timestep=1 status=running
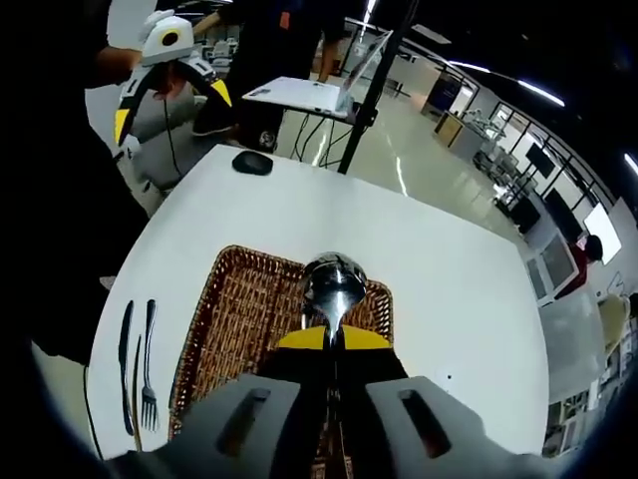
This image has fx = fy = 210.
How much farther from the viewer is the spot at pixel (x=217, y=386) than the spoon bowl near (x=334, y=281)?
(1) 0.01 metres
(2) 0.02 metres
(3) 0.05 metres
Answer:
(3) 0.05 metres
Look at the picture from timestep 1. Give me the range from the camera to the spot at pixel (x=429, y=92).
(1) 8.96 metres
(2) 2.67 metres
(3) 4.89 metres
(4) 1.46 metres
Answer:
(3) 4.89 metres
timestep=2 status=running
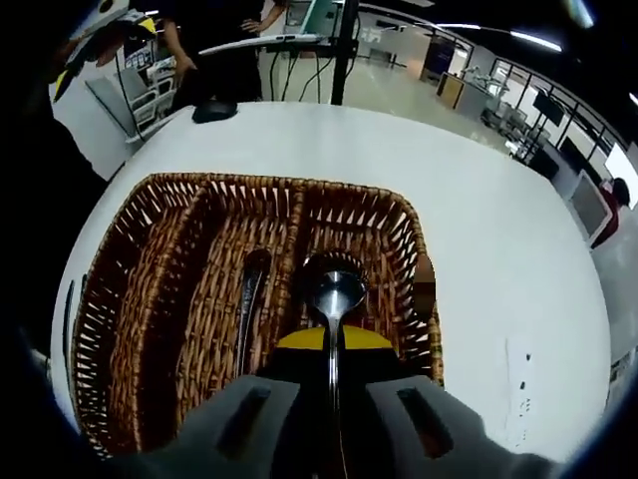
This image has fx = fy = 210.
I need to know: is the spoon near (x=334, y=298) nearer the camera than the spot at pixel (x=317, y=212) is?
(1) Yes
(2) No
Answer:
(1) Yes
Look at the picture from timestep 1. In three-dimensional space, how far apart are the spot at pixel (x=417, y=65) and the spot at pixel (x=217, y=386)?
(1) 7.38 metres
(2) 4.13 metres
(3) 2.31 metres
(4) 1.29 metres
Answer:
(1) 7.38 metres
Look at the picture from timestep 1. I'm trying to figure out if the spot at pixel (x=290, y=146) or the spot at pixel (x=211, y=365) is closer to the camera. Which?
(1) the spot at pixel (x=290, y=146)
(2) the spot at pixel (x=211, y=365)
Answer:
(2) the spot at pixel (x=211, y=365)
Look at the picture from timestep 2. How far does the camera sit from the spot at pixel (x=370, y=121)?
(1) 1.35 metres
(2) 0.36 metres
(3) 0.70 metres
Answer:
(2) 0.36 metres
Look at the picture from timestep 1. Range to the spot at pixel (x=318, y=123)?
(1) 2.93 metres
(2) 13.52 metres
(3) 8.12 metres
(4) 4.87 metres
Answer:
(1) 2.93 metres
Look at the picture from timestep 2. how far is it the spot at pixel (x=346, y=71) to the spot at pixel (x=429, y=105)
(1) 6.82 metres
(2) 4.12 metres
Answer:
(2) 4.12 metres
